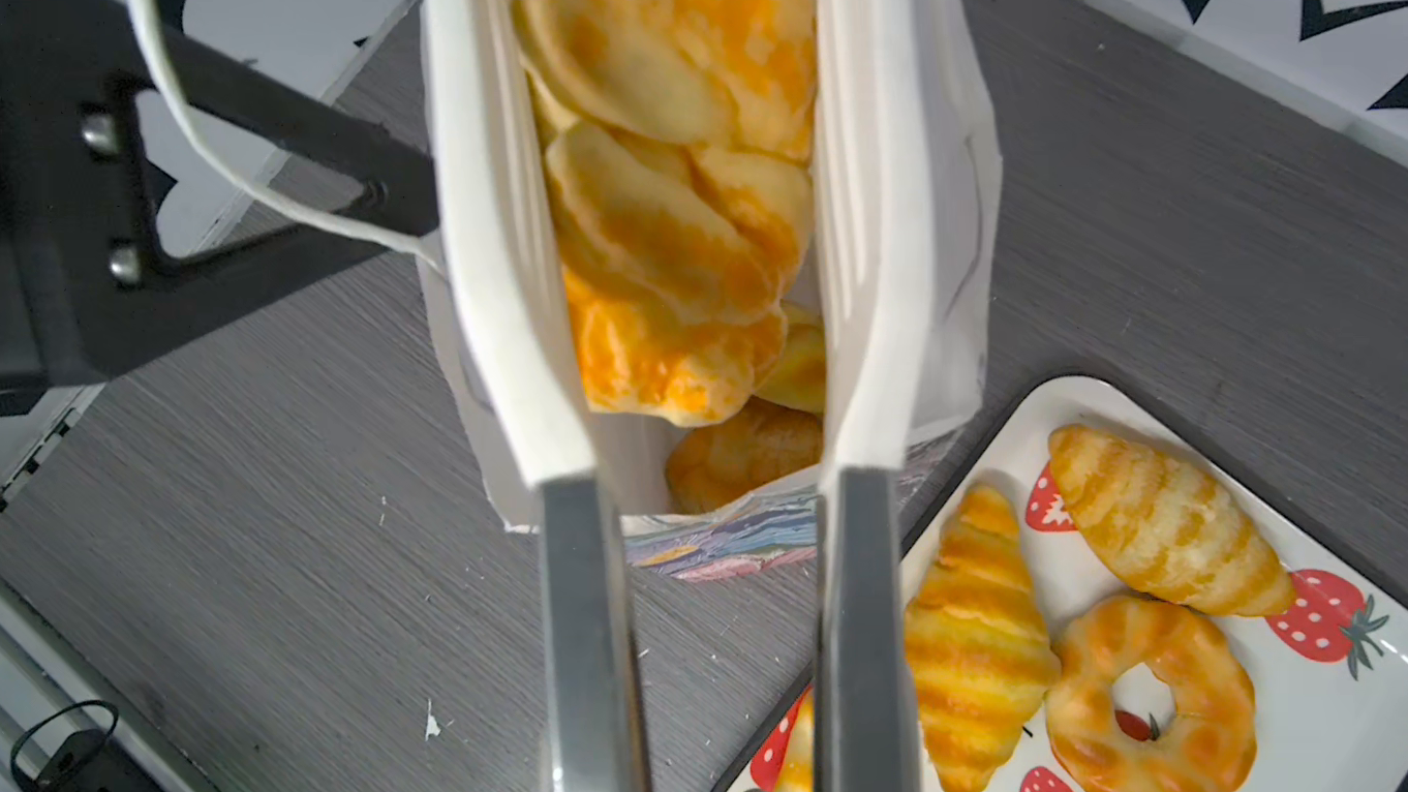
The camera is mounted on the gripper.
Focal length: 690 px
Prompt: Let's figure out how wide the striped croissant near (x=1160, y=519) is. Measure in centimetres.
Response: 6.8 cm

Prompt: How far is the doughnut near (x=1167, y=778) away from the striped croissant near (x=1160, y=519)? Measure in centimetres.
Response: 12.2 cm

Prompt: What's the distance to the striped croissant near (x=1160, y=519) from the camera position? Measure in centimetres.
Response: 35.8 cm

Prompt: Distance of the doughnut near (x=1167, y=778) from the lens? Measure in centimetres.
Response: 35.2 cm

